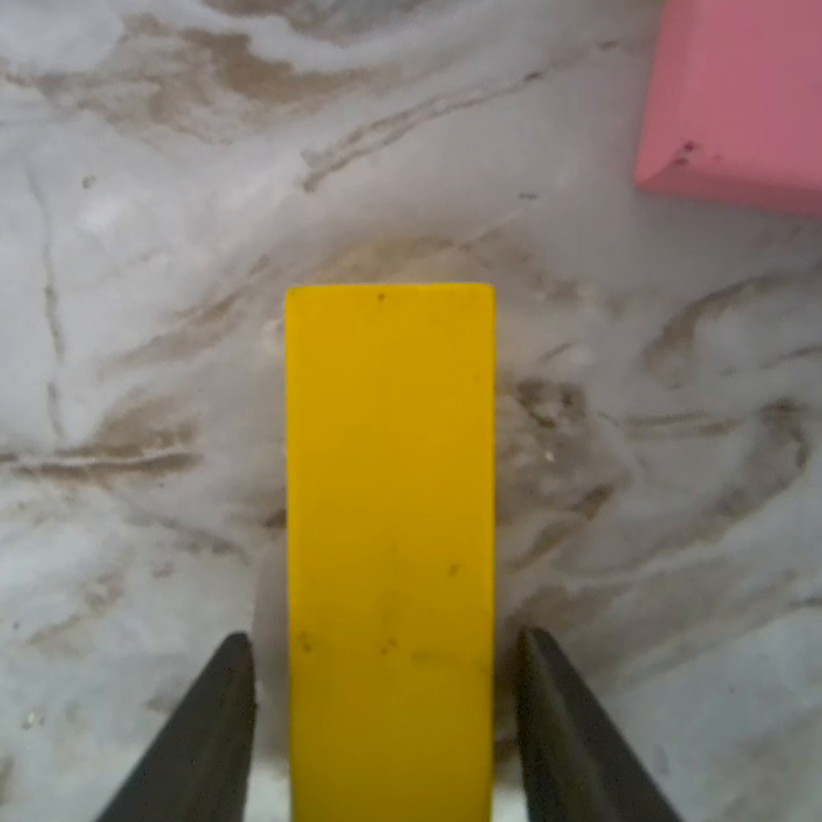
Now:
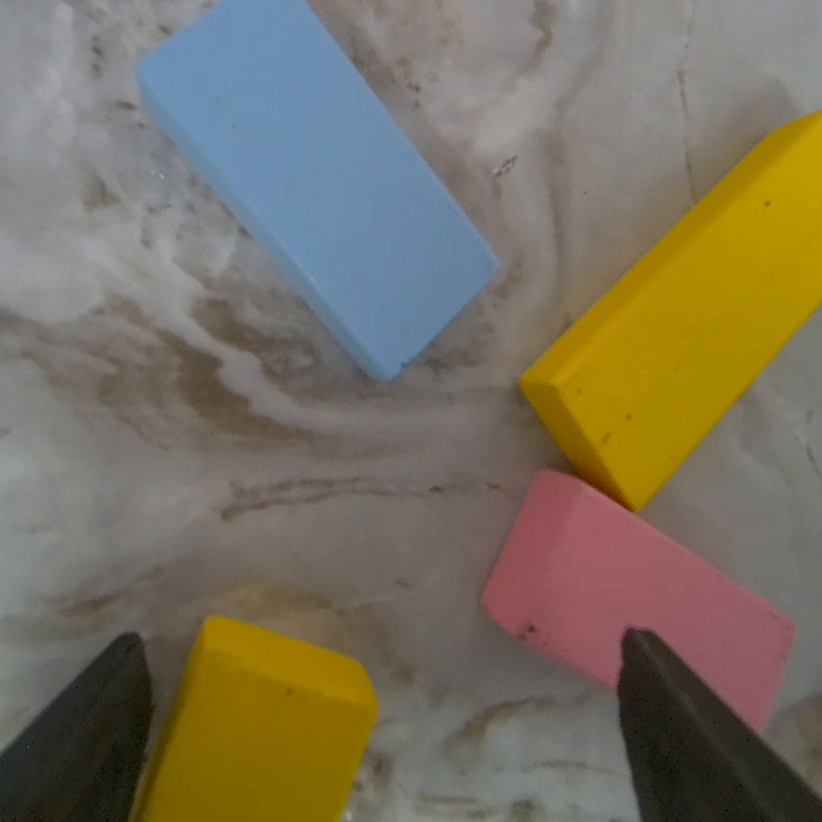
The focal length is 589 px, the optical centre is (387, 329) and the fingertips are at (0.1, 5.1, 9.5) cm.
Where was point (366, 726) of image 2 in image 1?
[489, 320]
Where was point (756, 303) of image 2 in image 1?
out of view
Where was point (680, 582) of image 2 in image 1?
out of view
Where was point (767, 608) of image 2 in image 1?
out of view
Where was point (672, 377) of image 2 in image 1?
out of view
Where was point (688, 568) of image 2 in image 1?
out of view
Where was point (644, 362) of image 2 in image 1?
out of view
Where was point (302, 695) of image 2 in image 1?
[397, 295]
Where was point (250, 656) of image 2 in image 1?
[341, 289]
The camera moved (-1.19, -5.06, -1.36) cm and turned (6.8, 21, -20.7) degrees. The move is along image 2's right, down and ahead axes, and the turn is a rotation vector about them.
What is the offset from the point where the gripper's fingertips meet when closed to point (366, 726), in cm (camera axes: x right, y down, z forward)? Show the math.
Same point in image 1: (489, 320)
Lens distortion: small
Corrected for the turn = (489, 320) rotated by (-6.8, -21, 20.7) degrees = (259, 387)
Disparity in y = 387 - 726 = -339 px
Pixels from centre = 387 - 329 = 58 px
Depth = (focal length * move down - pixels from centre * move ahead) / disparity = (589 * (-5.06) - 58 * (-1.36)) / (-339) = (-2980.34 - (-78.88)) / (-339) = -2901.46 / (-339) = 8.6 cm
Right of the camera ≈ -0.3 cm
Down from the camera ≈ 5.4 cm
Offset = (right, down, depth) - fingertips = (-0.3, 5.4, 8.6) - (0.1, 5.1, 9.5) = (-0.4, 0.3, -0.9) cm
Between the fingers? yes
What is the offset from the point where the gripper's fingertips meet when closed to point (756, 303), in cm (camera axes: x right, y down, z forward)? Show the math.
Same point in image 1: out of view, so can't triangulate
Estimated depth ≈ 12.0 cm
Right of the camera = (x - centre x) * depth / focal length = (756 - 387) * 12.0 / 589 = 7.5 cm
Down from the camera = (y - centre y) * depth / focal length = (303 - 329) * 12.0 / 589 = -0.5 cm
Offset = (right, down, depth) - fingertips = (7.5, -0.5, 12.0) - (0.1, 5.1, 9.5) = (7.4, -5.6, 2.5) cm
Between the fingers? no
